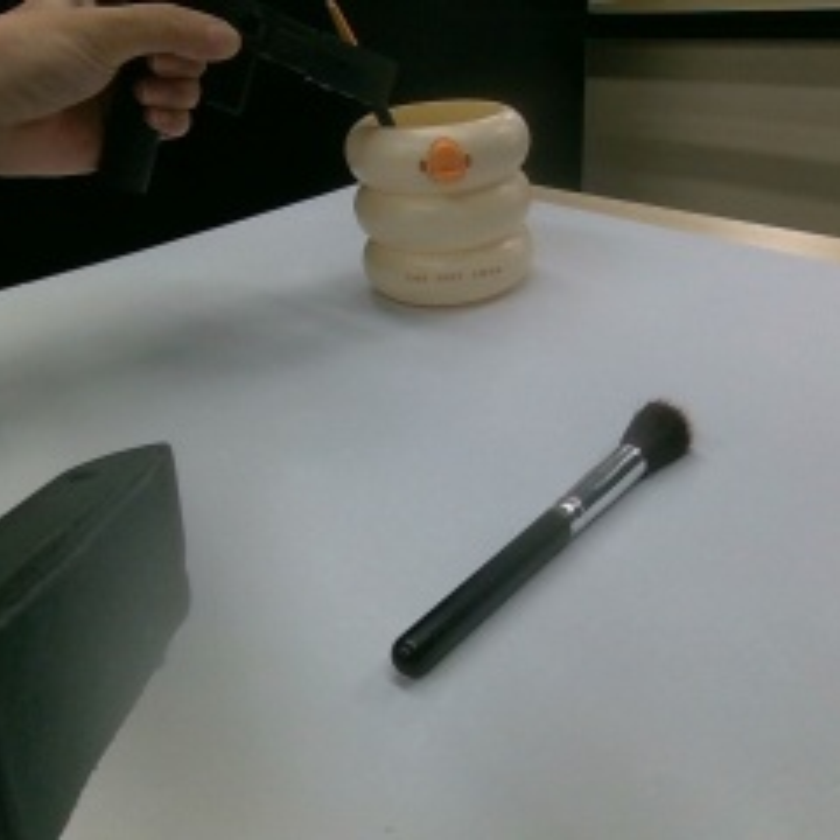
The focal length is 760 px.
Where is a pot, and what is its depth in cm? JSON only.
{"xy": [442, 194], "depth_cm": 39.7}
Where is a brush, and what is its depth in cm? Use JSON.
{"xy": [537, 540], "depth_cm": 24.3}
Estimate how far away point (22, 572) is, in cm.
6.3
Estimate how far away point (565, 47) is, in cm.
138.4
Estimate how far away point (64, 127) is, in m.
0.35
